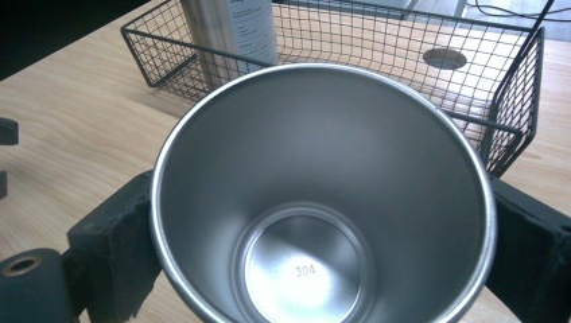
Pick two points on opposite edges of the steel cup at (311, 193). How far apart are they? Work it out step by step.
Actual size: about 7.9 cm
Edges: (150, 193), (490, 193)
Apparent size = 490 - 150 = 340 px
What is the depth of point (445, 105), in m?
0.304
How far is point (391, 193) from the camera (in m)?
0.095
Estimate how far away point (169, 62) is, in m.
0.412
